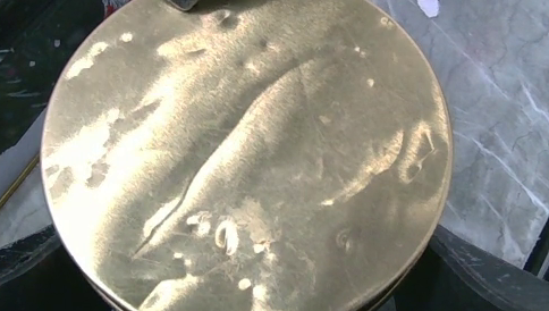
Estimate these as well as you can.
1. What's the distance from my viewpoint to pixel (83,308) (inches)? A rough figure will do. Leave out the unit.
4
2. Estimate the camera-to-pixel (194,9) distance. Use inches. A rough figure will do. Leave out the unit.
4
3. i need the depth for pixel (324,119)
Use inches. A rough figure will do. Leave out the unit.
4
